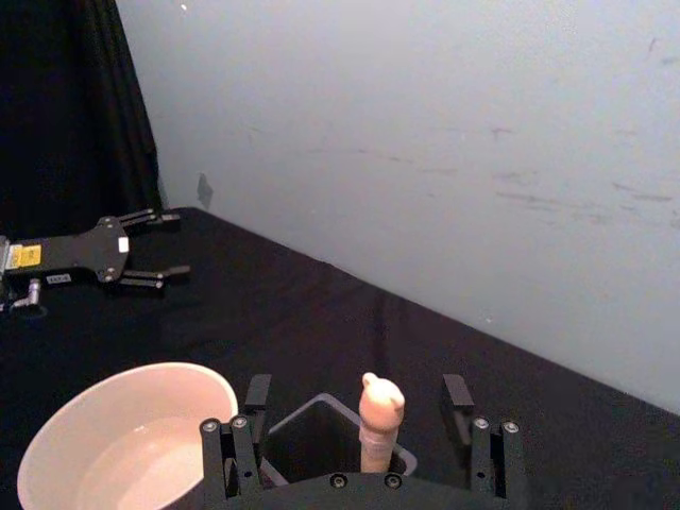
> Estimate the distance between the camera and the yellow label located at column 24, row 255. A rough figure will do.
Maybe 362 millimeters.
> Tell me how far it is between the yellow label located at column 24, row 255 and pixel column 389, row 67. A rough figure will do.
roughly 395 millimeters
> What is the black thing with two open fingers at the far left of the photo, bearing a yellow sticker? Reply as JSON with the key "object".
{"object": "robot gripper"}
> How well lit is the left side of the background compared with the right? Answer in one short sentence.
The left side of the background is very dark, while the right side is much brighter.
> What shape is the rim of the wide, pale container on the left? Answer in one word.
Round
